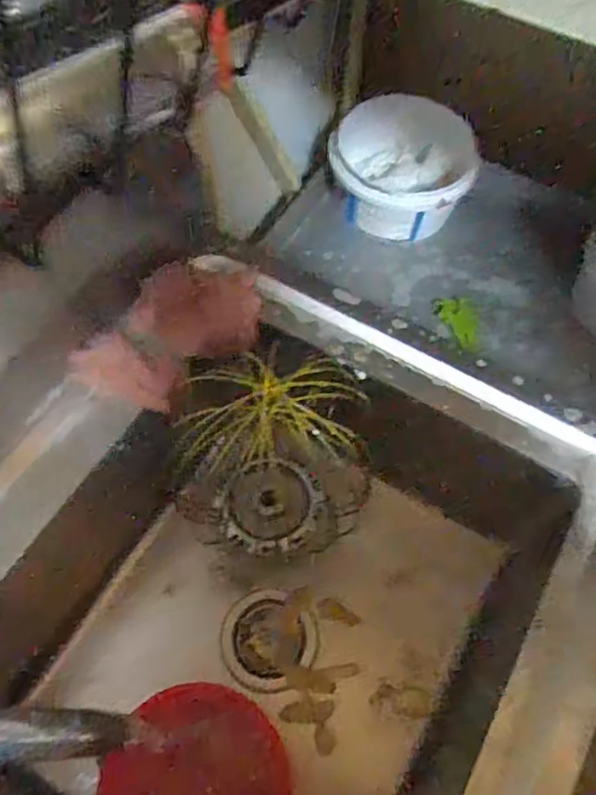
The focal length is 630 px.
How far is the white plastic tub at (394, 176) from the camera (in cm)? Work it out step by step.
Opposite edges: (328, 163), (481, 163)
Physical size ≈ 22.0 cm
Size in the image = 481 - 328 = 153 px
Distance from the camera = focal length · physical size / size in the image = 630 · 22.0 / 153 = 90.6 cm
